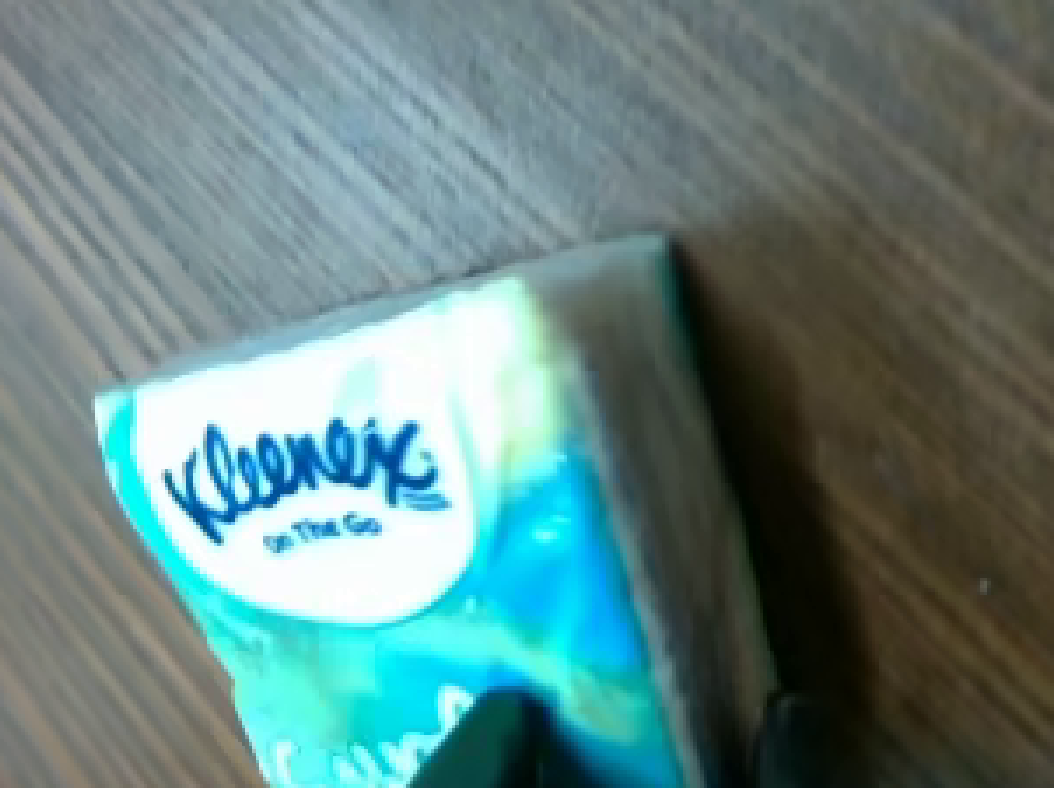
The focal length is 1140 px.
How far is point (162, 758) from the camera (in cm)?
16.4
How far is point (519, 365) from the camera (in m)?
0.08
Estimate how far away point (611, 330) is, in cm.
8.2
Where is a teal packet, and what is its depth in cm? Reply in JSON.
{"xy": [418, 481], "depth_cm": 8.1}
